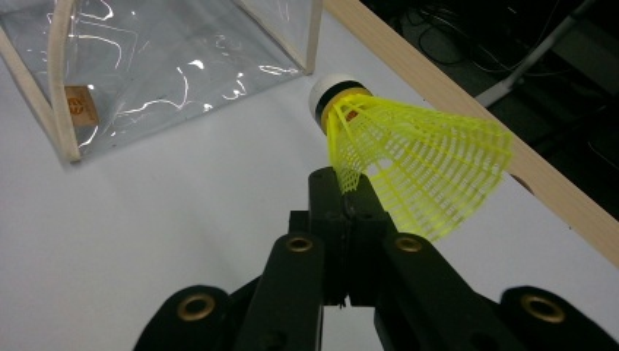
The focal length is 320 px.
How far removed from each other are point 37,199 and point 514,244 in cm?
40.2

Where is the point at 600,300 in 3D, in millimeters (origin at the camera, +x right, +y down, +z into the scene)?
(264, 113, 286)

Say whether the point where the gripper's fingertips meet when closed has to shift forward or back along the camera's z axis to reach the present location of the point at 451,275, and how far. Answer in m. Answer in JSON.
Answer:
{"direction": "back", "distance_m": 0.051}

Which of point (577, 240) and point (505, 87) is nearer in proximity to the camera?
point (577, 240)

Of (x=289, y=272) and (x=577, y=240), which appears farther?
(x=577, y=240)

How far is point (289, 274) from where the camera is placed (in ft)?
0.20

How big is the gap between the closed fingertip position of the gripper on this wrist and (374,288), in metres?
0.04

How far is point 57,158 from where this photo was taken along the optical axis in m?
0.25

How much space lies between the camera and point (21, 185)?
0.23 m

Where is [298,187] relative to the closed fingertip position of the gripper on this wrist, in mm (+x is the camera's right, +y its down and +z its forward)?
(-18, 5, 170)

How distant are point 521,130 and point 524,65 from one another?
0.29 meters

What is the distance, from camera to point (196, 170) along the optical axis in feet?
0.89

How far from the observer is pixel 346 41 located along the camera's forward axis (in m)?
0.40

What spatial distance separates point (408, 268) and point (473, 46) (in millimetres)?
1878

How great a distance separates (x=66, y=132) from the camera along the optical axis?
0.24 meters

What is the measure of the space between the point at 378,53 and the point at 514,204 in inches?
10.02

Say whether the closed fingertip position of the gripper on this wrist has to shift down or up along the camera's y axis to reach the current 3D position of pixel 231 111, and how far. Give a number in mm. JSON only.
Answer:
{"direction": "up", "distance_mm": 68}

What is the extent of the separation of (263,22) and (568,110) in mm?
1699

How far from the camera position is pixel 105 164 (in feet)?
0.84

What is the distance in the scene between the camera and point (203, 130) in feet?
0.96

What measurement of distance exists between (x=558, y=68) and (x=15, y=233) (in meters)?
1.81

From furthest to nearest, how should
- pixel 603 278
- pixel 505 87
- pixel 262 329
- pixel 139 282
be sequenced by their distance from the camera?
pixel 505 87 → pixel 603 278 → pixel 139 282 → pixel 262 329

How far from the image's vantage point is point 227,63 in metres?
0.34

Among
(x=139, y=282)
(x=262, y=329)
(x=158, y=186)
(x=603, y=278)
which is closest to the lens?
(x=262, y=329)

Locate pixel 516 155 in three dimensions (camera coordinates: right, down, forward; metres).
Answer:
(0.256, -0.024, 0.390)

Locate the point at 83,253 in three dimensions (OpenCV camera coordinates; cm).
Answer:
(-15.8, 5.5, 22.0)
